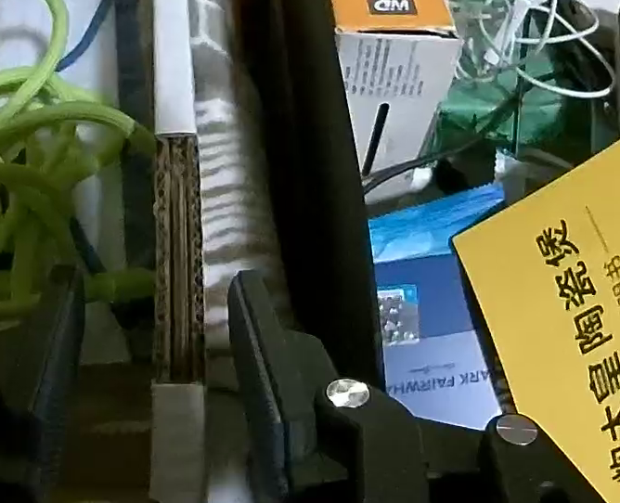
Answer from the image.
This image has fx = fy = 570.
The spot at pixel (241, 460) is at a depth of 15.3 centimeters.
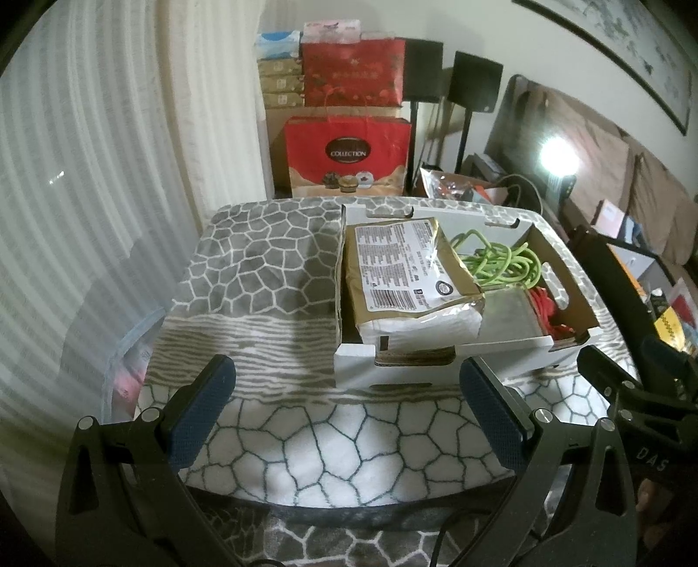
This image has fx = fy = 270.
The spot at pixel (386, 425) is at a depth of 18.8 centimeters.
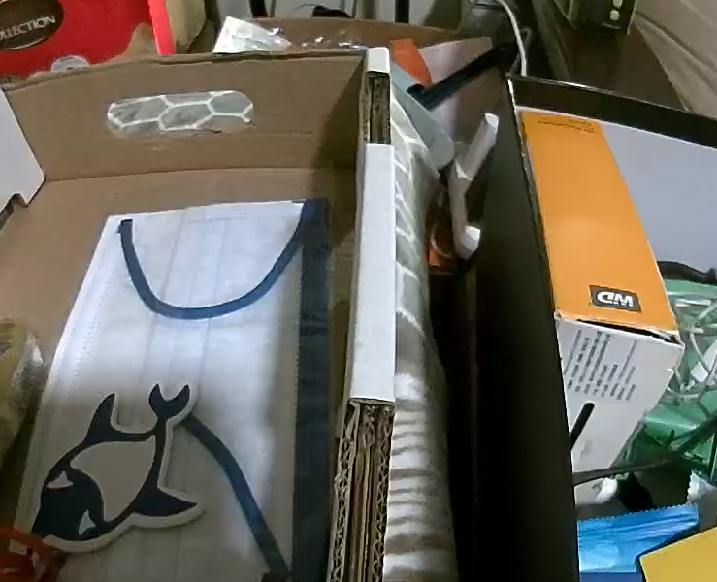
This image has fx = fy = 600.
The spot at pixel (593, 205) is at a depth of 19.5 centimeters.
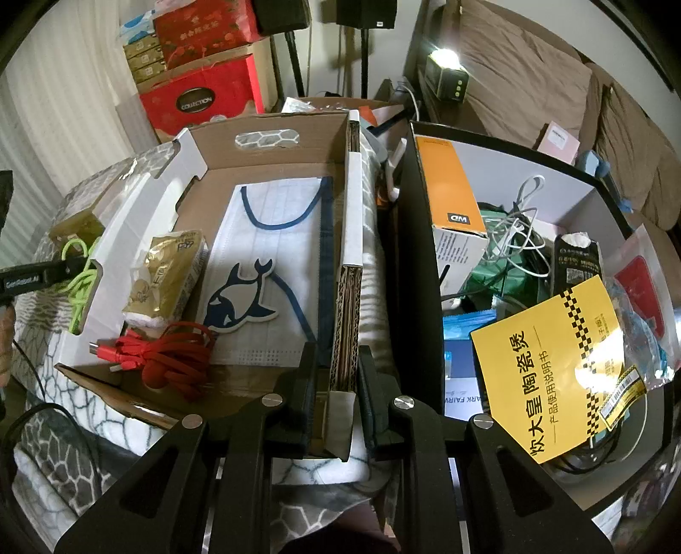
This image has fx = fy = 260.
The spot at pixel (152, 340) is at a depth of 14.6 centimeters.
